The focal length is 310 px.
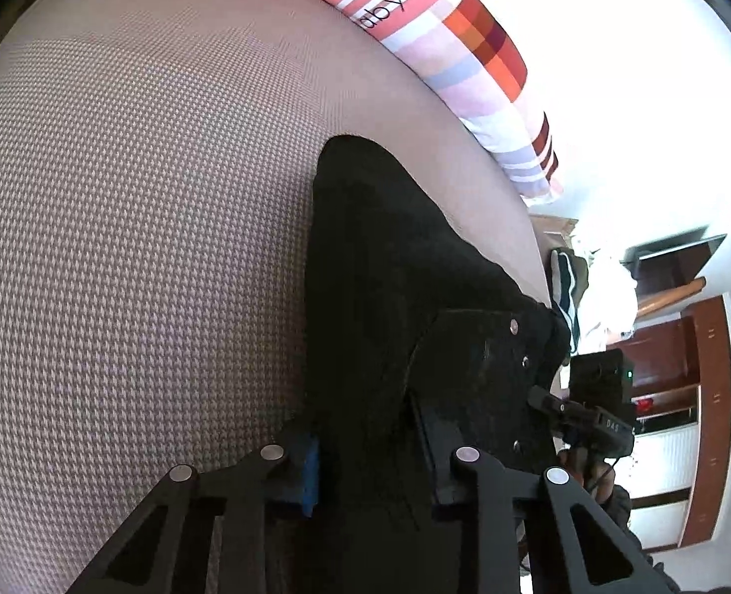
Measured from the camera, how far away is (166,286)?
0.091m

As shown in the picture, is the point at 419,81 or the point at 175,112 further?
the point at 419,81

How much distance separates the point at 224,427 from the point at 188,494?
0.036m

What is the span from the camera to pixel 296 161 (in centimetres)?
15.0

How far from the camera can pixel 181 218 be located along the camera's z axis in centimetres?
9.9

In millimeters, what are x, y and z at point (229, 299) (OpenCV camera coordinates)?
(-52, 1, 109)

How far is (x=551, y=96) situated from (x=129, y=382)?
0.687m

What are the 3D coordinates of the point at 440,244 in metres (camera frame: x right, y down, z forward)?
(0.038, -0.027, 0.153)

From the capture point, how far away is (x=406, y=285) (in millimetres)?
132

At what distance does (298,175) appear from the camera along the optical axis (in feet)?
0.488

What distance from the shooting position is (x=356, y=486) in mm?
98

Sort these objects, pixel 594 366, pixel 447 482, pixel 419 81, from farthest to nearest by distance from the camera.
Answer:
pixel 419 81, pixel 594 366, pixel 447 482

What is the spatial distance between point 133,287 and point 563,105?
0.695 meters

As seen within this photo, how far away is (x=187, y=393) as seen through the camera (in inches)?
3.42

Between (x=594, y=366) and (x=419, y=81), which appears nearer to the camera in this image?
(x=594, y=366)

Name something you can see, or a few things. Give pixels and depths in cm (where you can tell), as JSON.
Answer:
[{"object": "bed", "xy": [118, 228], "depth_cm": 8.0}, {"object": "pillow", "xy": [466, 53]}]

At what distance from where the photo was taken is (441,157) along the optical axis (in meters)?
0.306

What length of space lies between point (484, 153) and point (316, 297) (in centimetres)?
49.9
